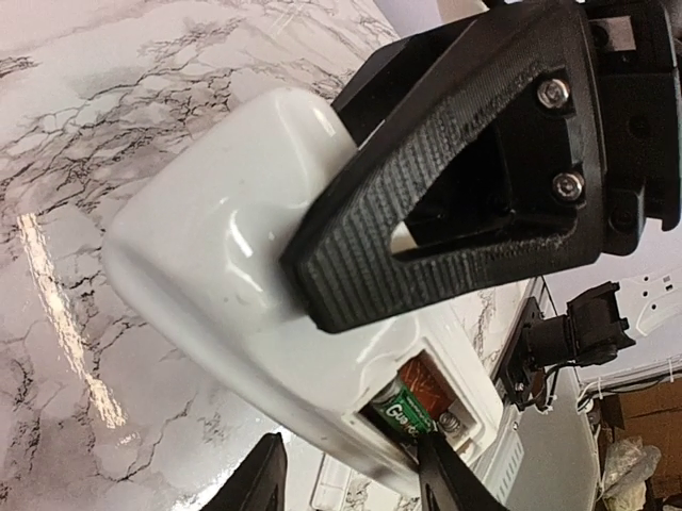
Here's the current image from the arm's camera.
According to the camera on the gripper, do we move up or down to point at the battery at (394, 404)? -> up
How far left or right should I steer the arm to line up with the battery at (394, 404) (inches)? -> right 0.4
